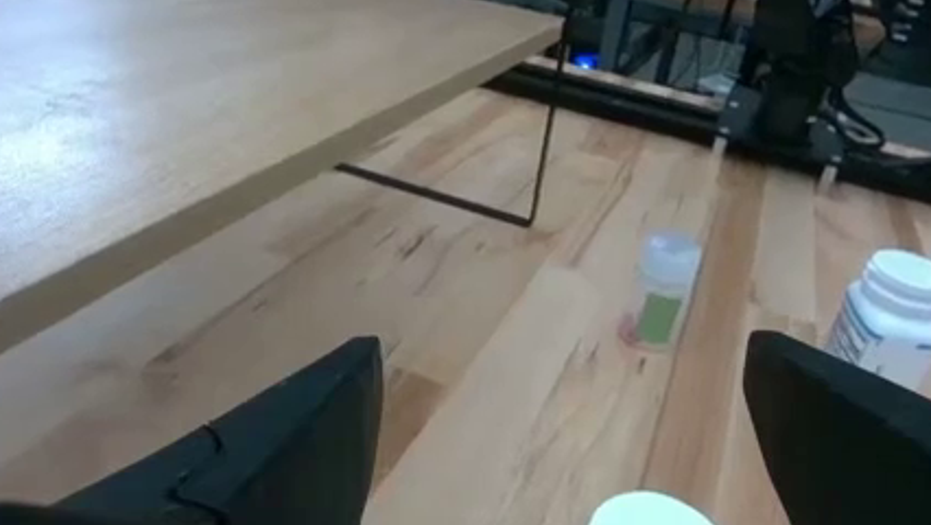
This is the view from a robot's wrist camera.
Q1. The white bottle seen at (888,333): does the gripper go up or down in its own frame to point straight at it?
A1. In the end effector's frame, the vertical direction toward the white bottle seen at (888,333) is down.

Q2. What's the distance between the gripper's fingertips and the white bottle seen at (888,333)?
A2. The fingertips are 296 mm from the white bottle seen at (888,333).

